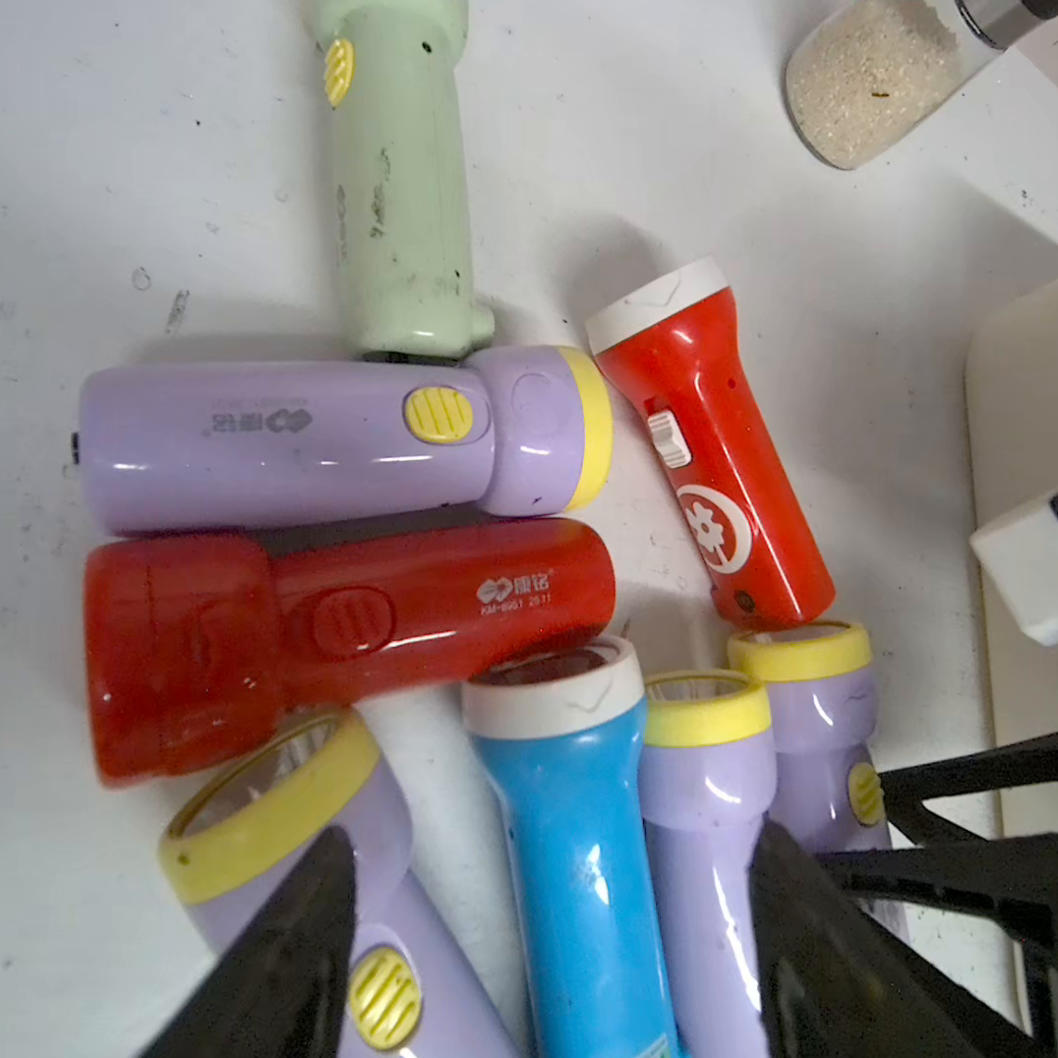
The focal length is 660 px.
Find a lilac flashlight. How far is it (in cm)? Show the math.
Pixel: (208, 445)
Endpoints: (75, 451), (610, 427)
Size in pixels = sqrt((610 - 75)^2 + (451 - 427)^2) = 536 px
True size: about 11.8 cm
Depth = focal length * true size / size in pixels = 660 * 11.8 / 536 = 14.5 cm
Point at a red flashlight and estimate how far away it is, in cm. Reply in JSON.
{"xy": [228, 633], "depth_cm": 12.6}
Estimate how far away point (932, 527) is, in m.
0.312
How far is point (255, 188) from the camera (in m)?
0.188
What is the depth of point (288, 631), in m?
0.136
